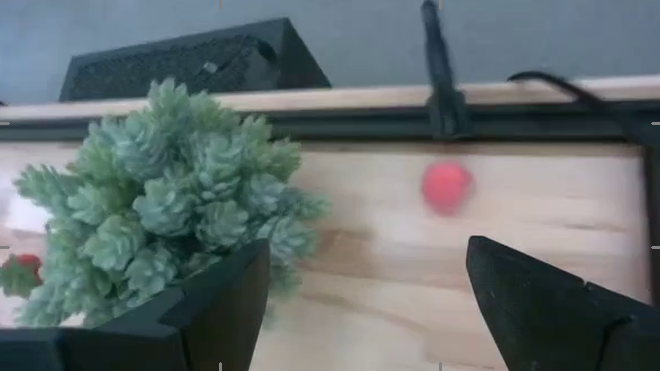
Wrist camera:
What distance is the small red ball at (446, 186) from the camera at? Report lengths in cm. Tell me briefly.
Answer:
Estimated at 21.8 centimetres.
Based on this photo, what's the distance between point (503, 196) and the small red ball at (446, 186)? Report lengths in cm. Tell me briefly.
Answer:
Roughly 4.1 centimetres.
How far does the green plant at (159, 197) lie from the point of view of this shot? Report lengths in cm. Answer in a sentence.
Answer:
I'd say 14.4 centimetres.
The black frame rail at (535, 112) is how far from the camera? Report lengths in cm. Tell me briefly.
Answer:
Roughly 21.5 centimetres.
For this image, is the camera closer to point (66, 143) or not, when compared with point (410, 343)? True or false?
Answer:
False
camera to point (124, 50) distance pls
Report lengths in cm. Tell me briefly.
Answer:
84.3 centimetres, roughly.
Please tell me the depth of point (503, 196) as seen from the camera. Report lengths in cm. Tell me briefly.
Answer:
Estimated at 22.7 centimetres.
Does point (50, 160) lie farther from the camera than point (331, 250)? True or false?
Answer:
True
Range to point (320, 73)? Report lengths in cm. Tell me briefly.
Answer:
Somewhere near 87.3 centimetres.
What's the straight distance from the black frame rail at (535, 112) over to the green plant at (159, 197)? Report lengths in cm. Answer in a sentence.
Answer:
My estimate is 20.9 centimetres.
